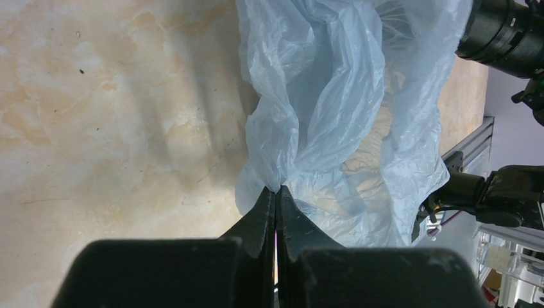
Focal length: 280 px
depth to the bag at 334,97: 165 millimetres.
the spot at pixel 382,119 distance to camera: 195 millimetres.
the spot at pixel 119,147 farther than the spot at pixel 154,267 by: 136 millimetres.
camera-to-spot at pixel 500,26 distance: 247 millimetres.
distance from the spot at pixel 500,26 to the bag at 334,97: 205 millimetres.
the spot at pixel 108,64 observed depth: 156 millimetres.
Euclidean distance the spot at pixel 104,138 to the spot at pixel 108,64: 42 millimetres.
